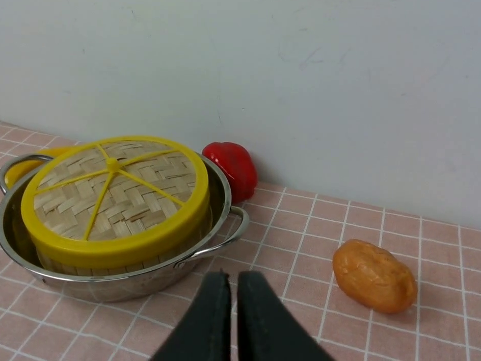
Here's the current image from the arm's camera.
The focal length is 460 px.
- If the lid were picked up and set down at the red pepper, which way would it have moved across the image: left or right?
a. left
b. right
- b. right
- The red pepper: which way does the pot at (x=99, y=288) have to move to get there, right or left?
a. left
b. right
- b. right
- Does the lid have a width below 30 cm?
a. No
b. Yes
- b. Yes
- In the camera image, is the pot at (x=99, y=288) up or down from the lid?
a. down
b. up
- a. down
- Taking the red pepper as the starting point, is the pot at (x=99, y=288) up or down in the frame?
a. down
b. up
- a. down
